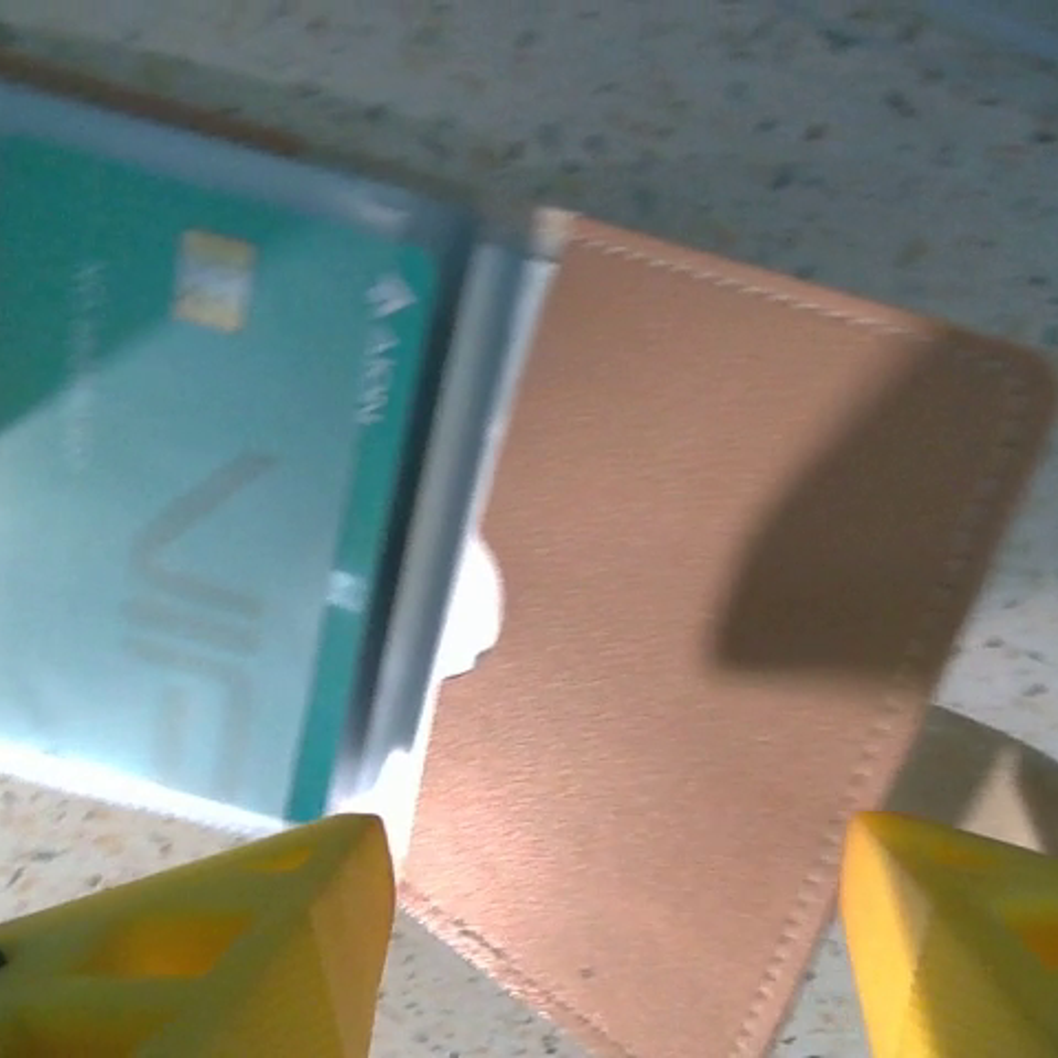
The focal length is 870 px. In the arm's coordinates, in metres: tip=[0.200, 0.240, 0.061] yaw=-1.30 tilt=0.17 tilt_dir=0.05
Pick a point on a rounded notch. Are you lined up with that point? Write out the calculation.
Rounded notch: pixel (472, 629)
Going straight down, the gripper lands at: (606, 727)
Offset right in the picture ≈ -0.019 m
Offset up in the picture ≈ 0.013 m
Picture right, in the arm's axes = (cos(yaw), sin(yaw)) = (cos(-1.30), sin(-1.30)) = (0.267, -0.964)
Picture up, in the arm's axes = (-sin(yaw), cos(yaw)) = (0.964, 0.267)
Move = offset right × picture right + offset up × picture up = -0.019 × (0.267, -0.964) + 0.013 × (0.964, 0.267) = (0.007, 0.022) m
Target = tip + move = (0.200, 0.240) + (0.007, 0.022) = (0.207, 0.262) m
Length of the move = √(0.007² + 0.022²) = 0.023 m
Lined up (within 0.02 m)? 0.023 ≥ 0.02, so no
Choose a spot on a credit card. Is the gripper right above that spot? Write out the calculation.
Credit card: pixel (159, 508)
Going straight down, the gripper lands at: (606, 727)
Offset right in the picture ≈ -0.060 m
Offset up in the picture ≈ 0.031 m
Picture right, in the arm's axes = (cos(yaw), sin(yaw)) = (cos(-1.30), sin(-1.30)) = (0.267, -0.964)
Picture up, in the arm's axes = (-sin(yaw), cos(yaw)) = (0.964, 0.267)
Move = offset right × picture right + offset up × picture up = -0.060 × (0.267, -0.964) + 0.031 × (0.964, 0.267) = (0.014, 0.066) m
Target = tip + move = (0.200, 0.240) + (0.014, 0.066) = (0.214, 0.306) m
Length of the move = √(0.014² + 0.066²) = 0.067 m
Lined up (within 0.02 m)? 0.067 ≥ 0.02, so no
